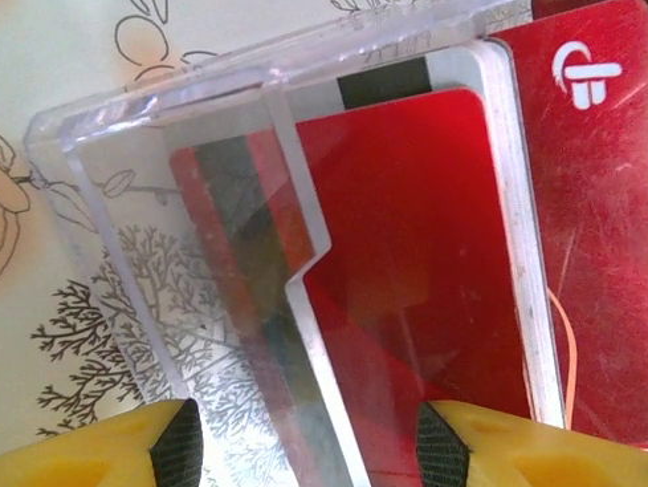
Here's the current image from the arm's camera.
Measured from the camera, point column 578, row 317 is 10.2 cm away.
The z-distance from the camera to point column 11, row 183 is 8.1 cm.
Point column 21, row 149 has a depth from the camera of 8.1 cm.
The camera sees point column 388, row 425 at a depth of 9.5 cm.
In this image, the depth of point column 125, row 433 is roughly 7.5 cm.
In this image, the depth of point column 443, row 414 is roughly 8.3 cm.
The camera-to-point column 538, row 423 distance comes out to 7.8 cm.
